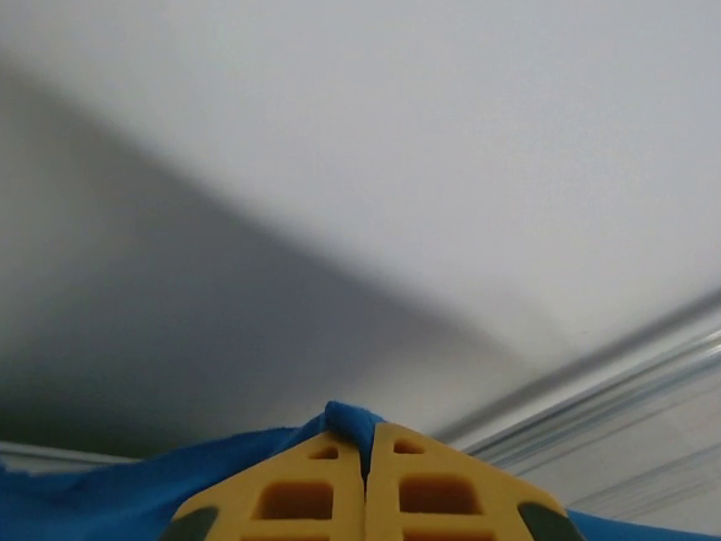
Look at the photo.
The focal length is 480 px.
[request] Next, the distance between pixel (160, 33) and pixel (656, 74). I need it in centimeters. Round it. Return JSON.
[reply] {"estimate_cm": 39}
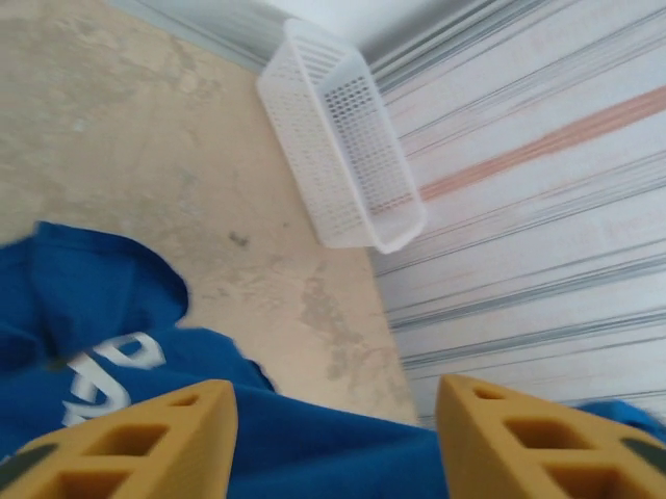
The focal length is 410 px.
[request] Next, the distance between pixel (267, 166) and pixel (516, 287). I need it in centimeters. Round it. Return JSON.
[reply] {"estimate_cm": 46}
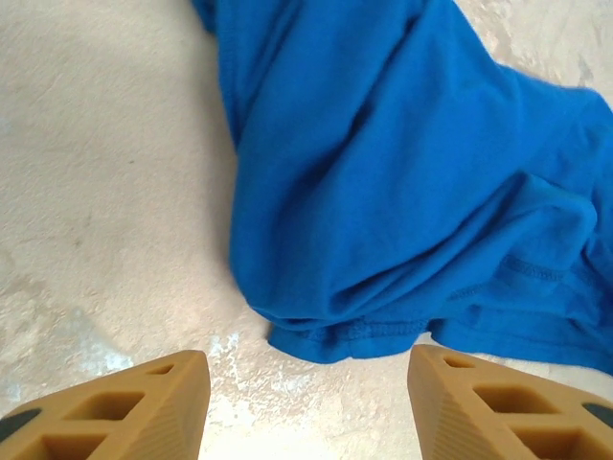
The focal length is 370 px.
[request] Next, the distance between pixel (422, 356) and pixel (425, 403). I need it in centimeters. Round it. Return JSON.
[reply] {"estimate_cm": 1}
